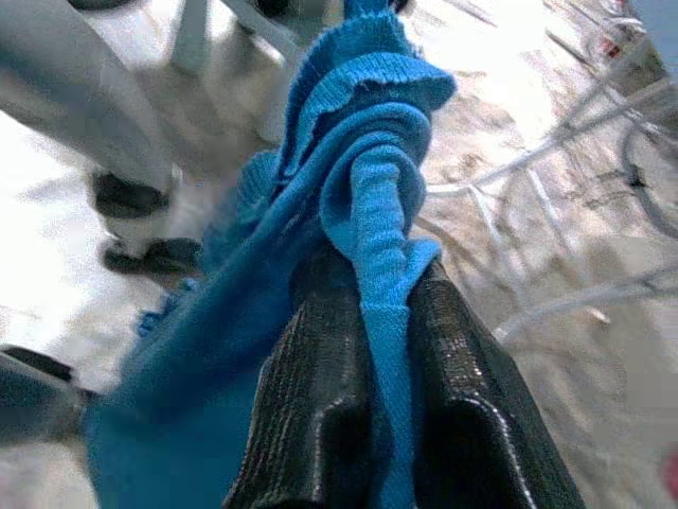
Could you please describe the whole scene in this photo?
A dark two-fingered gripper is holding a bunched piece of blue fabric with ribbed, frilly edges. Behind it are a pale, blotchy surface, some thin light-coloured rods or wires, and blurry grey shapes on the left.
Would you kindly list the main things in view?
Blue cloth, dark gripper fingers, pale rods or wires, blurry grey shapes, pale surface
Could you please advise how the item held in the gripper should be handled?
Please keep a gentle but steady grip on the fabric so that it neither slips nor snags.
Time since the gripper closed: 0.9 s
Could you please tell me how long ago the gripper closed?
The gripper closed 0.9 s ago.
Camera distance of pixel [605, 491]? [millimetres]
931 mm
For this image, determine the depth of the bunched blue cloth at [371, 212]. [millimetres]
73 mm
